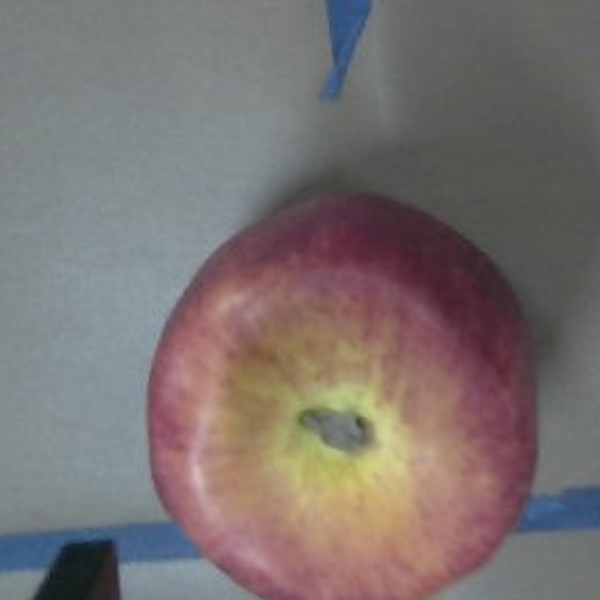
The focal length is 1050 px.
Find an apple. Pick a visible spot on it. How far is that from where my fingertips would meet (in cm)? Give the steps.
Where the fingertips would meet: pixel (431, 560), depth ≈ 16.0 cm
Apple: pixel (341, 380), depth ≈ 17.2 cm
Ahead = object depth - fingertip depth = 17.2 - 16.0 = 1.2 cm
Right of the fingertips ≈ -1.4 cm
Down from the fingertips ≈ -2.5 cm
Distance = √(ahead² + right² + down²) = √(1.2² + (-1.4)² + (-2.5)²) = 3.1 cm
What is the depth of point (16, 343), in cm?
24.5
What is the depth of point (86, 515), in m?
0.251
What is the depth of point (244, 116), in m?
0.229
